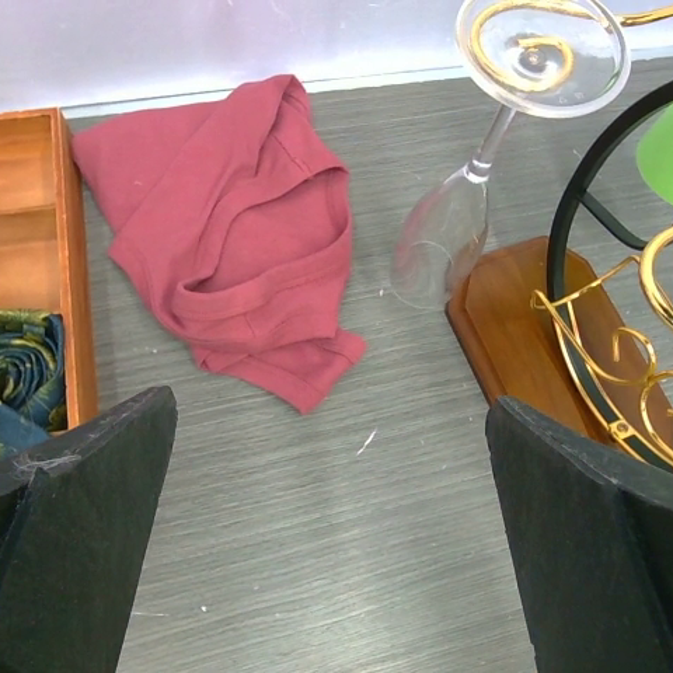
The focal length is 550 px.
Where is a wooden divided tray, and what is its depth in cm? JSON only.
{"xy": [3, 241], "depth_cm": 42.3}
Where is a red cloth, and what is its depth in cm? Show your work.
Location: (223, 202)
Endpoints: (138, 291), (350, 214)
Size in pixels = √((350 − 138)² + (291 − 214)²) = 226 px
Actual size ≈ 18.0 cm
Distance = focal length × actual size / size in pixels = 550 × 18.0 / 226 = 43.8 cm
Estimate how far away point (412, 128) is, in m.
0.513
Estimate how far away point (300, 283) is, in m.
0.426
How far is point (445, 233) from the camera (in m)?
0.334
